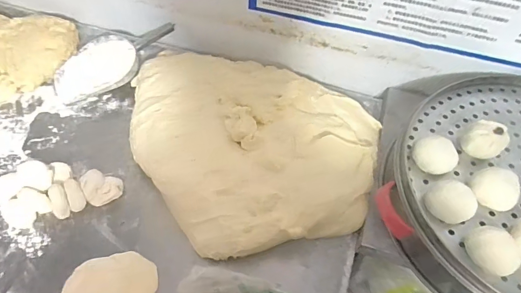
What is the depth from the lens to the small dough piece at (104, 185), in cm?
71.6
